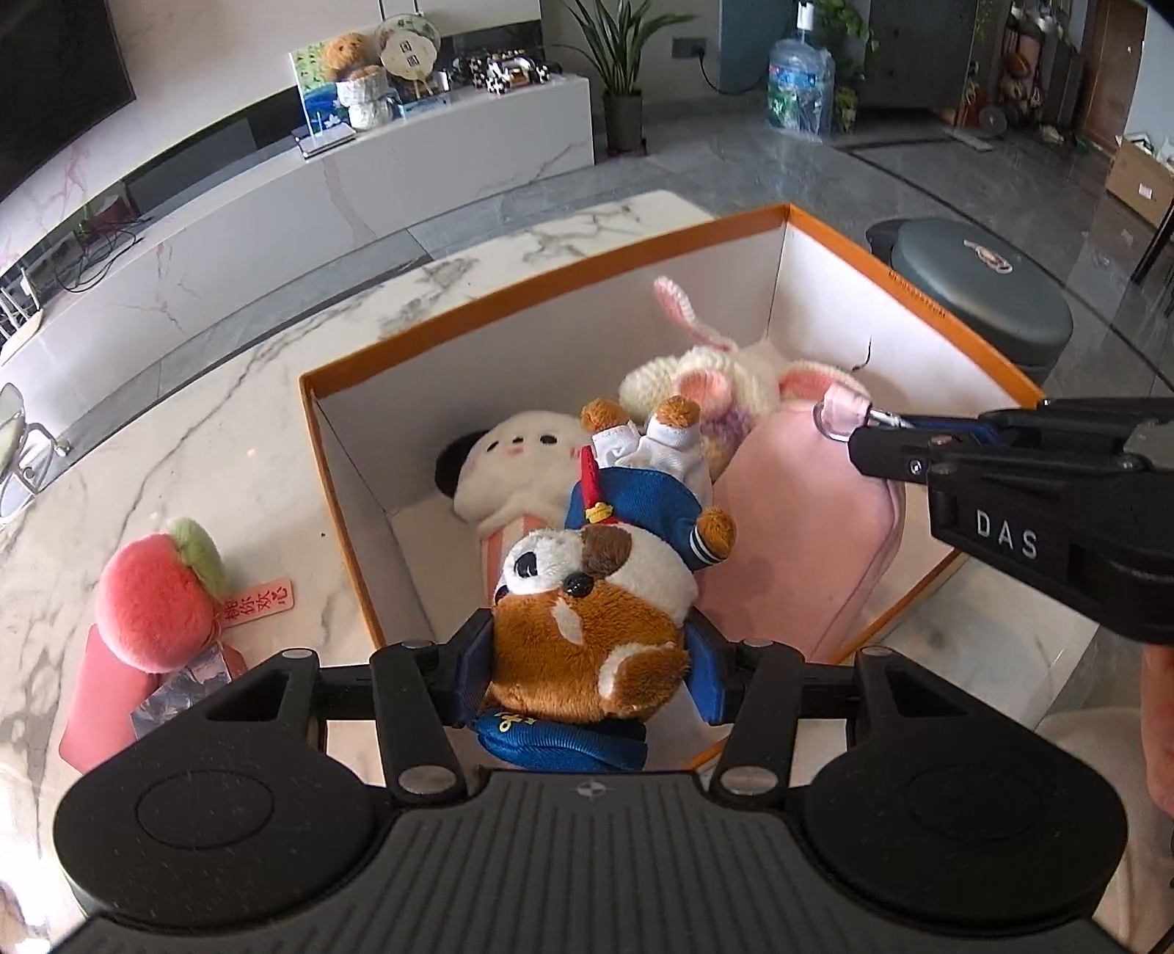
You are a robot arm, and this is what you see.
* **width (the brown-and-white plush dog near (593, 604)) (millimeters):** 49
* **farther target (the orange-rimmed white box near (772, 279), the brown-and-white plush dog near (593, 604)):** orange-rimmed white box
